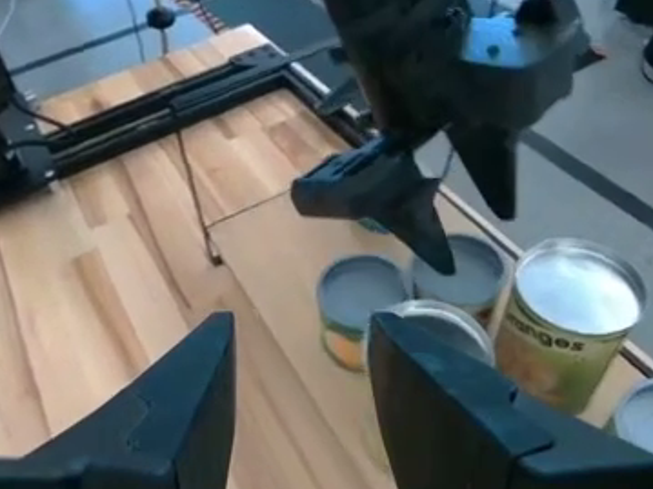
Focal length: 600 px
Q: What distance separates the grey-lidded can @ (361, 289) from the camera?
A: Approximately 16.1 inches.
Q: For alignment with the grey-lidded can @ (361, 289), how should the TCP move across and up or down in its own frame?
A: 2.4 inches to the right, then 4.9 inches down.
